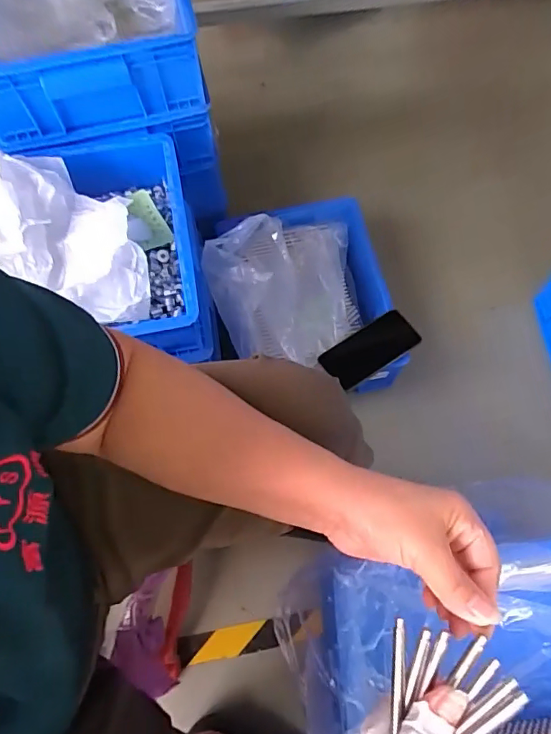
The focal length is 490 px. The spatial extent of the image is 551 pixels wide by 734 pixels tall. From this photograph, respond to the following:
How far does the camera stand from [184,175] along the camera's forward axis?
834mm

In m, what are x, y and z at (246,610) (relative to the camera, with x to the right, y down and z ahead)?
(-0.043, 0.388, 0.757)

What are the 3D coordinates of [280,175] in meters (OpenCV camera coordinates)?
(0.020, -0.504, 1.352)

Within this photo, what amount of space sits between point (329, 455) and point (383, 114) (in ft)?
3.861

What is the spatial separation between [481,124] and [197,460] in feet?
4.349

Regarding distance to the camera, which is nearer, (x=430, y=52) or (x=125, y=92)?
(x=125, y=92)

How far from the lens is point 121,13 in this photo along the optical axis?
677mm

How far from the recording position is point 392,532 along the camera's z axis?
0.951 ft

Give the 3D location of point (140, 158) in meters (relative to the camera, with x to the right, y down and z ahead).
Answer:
(-0.185, -0.288, 0.722)

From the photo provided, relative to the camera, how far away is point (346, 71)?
117.3 cm

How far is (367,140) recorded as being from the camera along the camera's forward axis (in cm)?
130.3

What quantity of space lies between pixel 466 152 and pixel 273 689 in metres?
1.355

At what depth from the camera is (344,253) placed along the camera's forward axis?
899 millimetres

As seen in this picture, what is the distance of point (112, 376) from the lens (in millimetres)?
345

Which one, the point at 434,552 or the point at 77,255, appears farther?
the point at 77,255

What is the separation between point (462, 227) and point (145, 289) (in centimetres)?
123.1

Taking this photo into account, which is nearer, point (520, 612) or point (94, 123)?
point (520, 612)

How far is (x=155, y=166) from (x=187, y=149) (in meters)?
0.074

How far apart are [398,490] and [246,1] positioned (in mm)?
1106

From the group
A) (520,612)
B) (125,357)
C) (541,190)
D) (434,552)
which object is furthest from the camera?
(541,190)

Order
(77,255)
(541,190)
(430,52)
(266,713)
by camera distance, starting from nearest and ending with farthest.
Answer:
1. (77,255)
2. (266,713)
3. (430,52)
4. (541,190)

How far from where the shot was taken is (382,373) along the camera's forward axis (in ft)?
2.700

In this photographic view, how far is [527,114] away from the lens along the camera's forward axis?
4.288 feet
